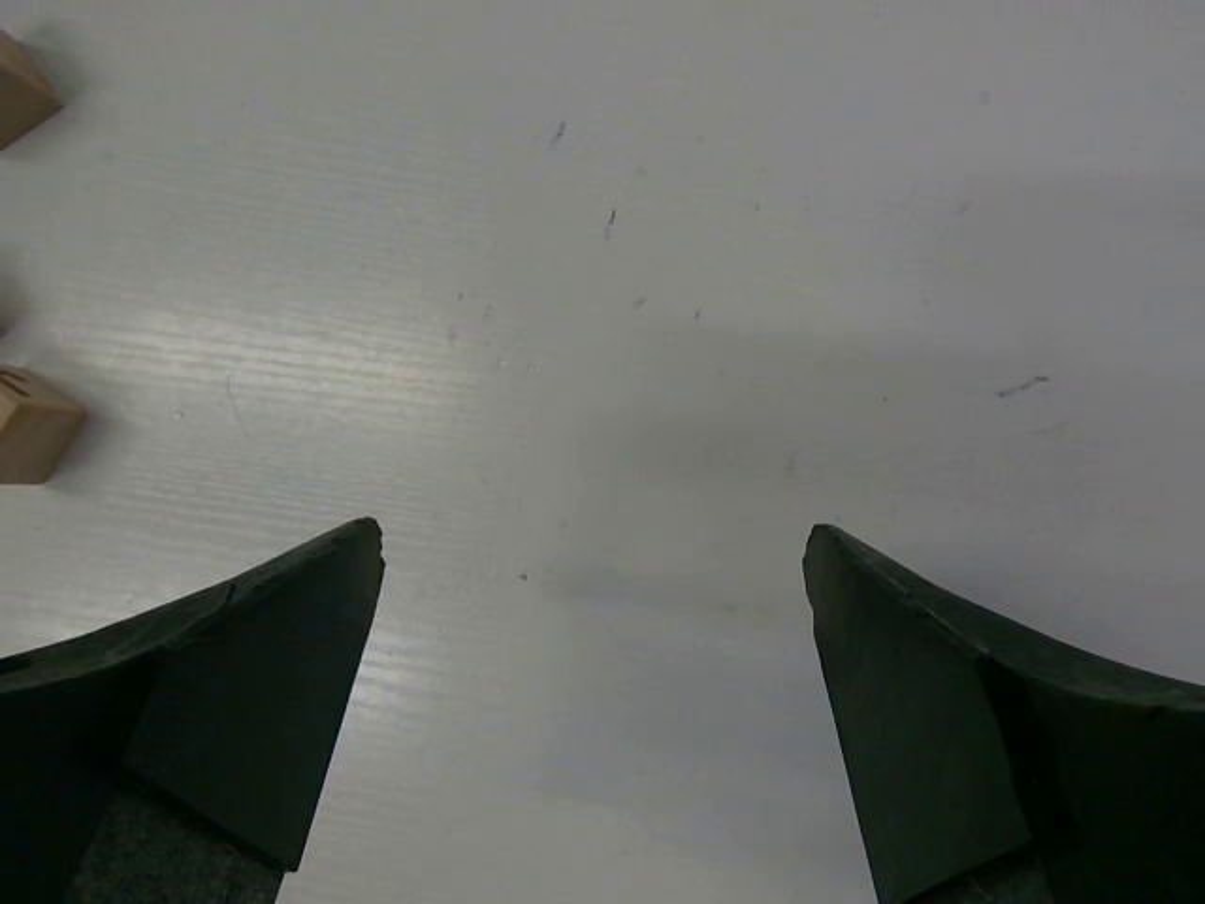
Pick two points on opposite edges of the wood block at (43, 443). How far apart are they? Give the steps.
Actual span ≈ 3.3 cm
Endpoints: (43, 381), (43, 481)
Span in pixels = 481 - 381 = 100 px
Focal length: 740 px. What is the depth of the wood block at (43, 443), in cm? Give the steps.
Distance = focal length * actual span / span in pixels = 740 * 3.3 / 100 = 24.4 cm
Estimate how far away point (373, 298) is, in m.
0.249
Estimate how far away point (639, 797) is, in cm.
24.1
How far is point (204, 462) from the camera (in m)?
0.246
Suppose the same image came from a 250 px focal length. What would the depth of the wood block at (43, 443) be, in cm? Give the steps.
Distance = focal length * actual span / span in pixels = 250 * 3.3 / 100 = 8.2 cm
